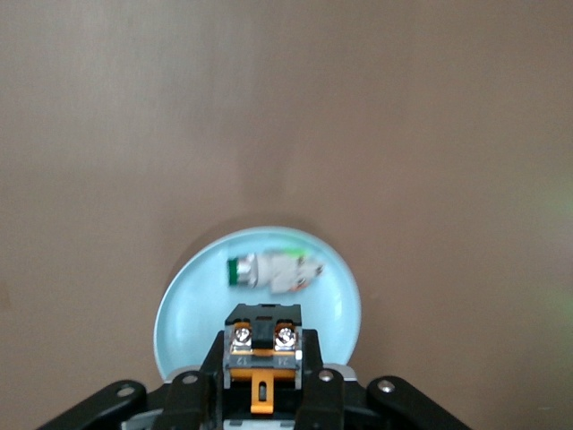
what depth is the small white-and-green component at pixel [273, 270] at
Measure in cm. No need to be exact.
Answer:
28 centimeters
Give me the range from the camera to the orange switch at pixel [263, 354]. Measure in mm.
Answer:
131 millimeters
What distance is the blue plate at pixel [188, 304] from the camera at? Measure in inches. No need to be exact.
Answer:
12 inches
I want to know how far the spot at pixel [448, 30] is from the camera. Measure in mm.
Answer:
332 millimeters
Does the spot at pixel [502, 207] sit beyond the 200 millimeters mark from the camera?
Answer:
Yes
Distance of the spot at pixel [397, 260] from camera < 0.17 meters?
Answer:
No
